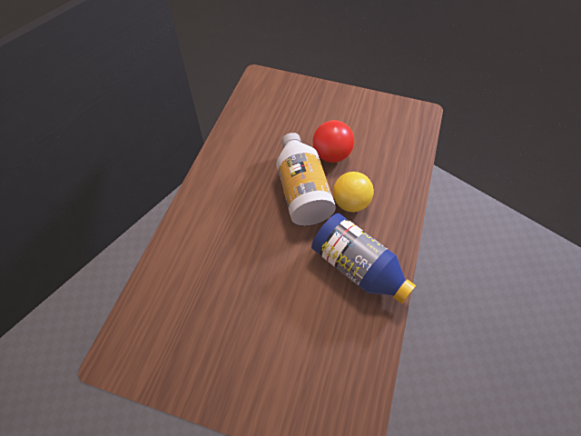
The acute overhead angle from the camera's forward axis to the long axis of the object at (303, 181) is 14°.
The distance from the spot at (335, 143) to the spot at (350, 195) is 9 centimeters.
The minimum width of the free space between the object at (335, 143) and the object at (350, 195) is 4 centimeters.
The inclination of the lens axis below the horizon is 59°.
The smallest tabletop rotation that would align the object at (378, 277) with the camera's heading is 48°.
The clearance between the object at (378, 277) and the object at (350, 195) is 2 centimeters.
